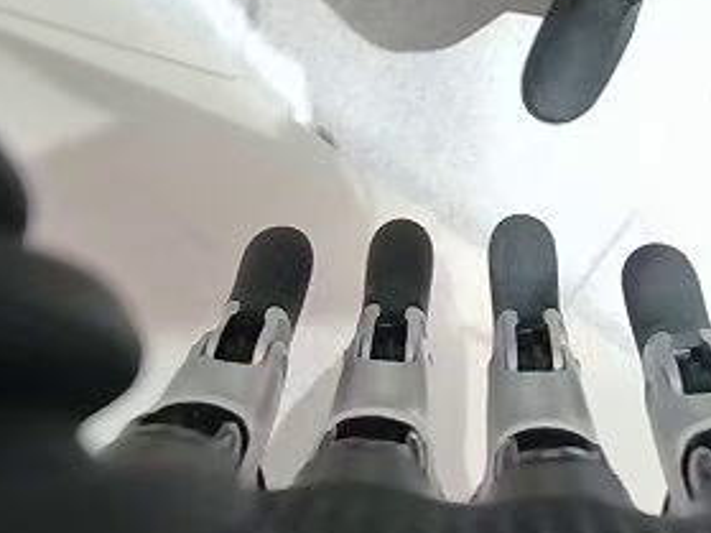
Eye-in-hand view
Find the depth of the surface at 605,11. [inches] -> 20.7 in
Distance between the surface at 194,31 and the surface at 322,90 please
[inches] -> 4.4 in
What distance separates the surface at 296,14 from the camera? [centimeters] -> 60.1 cm
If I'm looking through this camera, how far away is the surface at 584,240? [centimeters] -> 58.3 cm
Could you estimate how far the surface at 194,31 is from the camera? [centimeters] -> 61.5 cm
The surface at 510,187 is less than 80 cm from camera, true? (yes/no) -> yes
